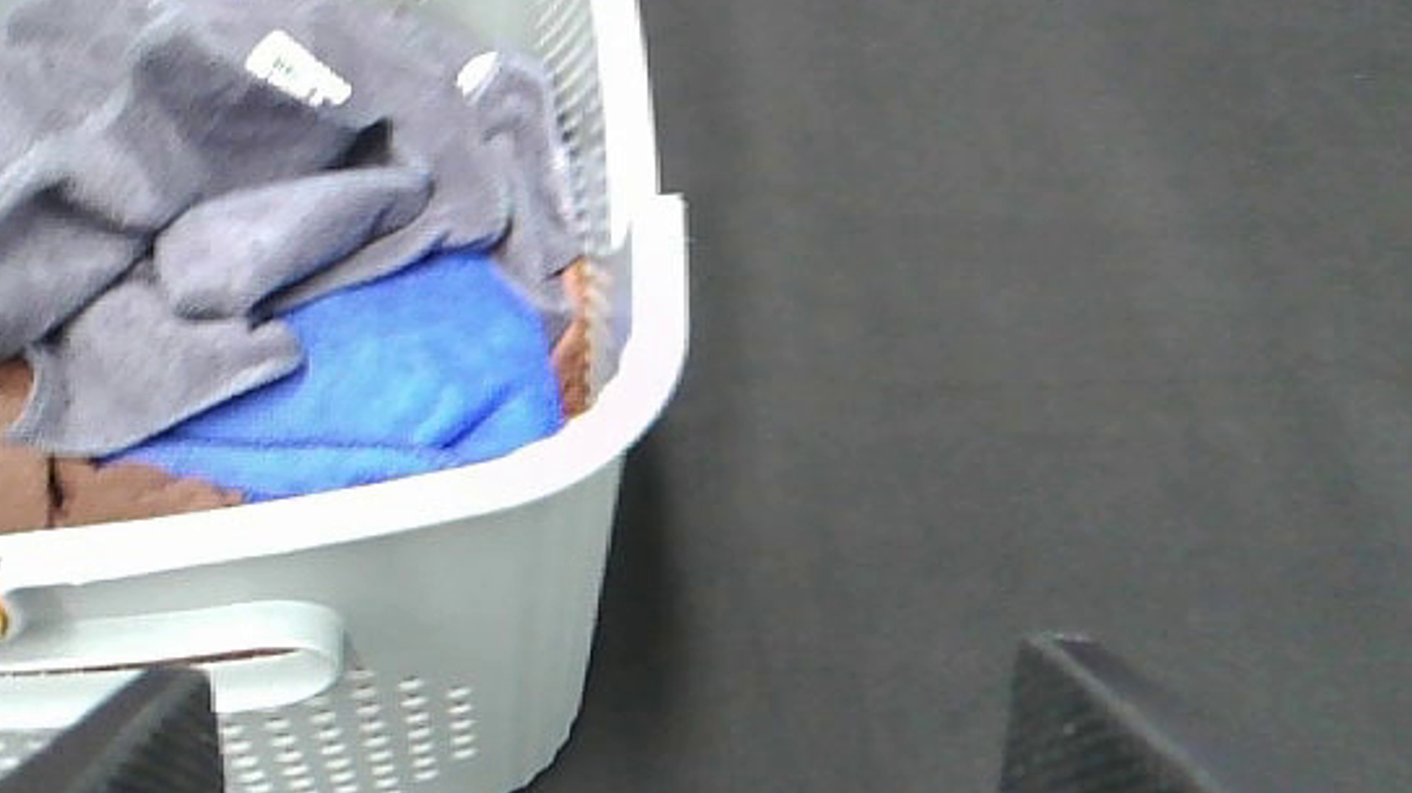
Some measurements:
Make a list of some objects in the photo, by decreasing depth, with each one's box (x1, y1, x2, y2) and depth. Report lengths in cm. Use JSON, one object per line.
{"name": "brown cloth", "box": [551, 260, 593, 419], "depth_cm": 42.5}
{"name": "blue cloth", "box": [117, 247, 564, 499], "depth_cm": 39.2}

